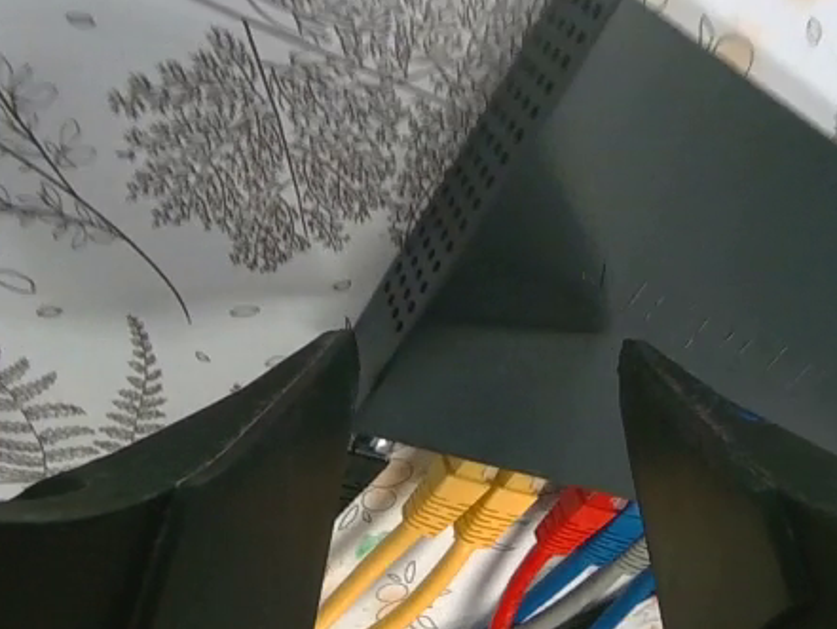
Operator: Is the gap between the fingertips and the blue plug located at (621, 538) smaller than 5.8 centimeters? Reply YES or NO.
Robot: NO
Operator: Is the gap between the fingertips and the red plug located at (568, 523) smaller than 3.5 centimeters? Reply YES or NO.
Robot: NO
